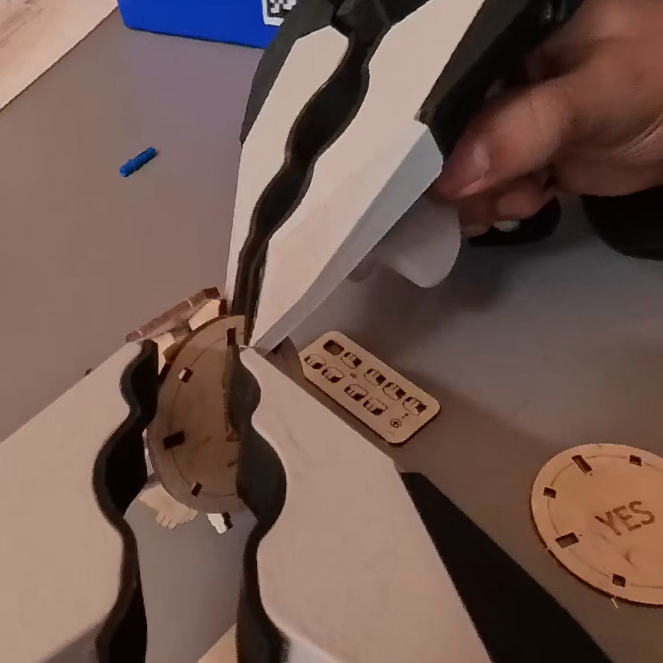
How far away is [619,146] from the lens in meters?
0.22

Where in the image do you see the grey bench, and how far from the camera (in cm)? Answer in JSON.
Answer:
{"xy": [23, 189], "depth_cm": 32.1}

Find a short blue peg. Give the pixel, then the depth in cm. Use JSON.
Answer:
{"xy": [138, 160], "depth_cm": 33.2}

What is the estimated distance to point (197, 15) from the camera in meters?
0.41

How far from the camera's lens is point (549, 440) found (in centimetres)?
22.6

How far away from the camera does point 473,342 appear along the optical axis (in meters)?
0.26

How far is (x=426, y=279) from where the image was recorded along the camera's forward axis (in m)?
0.20

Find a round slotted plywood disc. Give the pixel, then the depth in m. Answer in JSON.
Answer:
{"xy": [203, 413], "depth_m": 0.148}

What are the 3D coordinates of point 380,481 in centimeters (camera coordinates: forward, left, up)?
(9.4, -0.7, -2.3)

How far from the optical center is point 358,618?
2.78 inches

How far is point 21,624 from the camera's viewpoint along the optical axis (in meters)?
0.06

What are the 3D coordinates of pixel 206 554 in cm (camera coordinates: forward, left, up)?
(19.0, 4.1, -7.3)

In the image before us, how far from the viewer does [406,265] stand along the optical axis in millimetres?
186
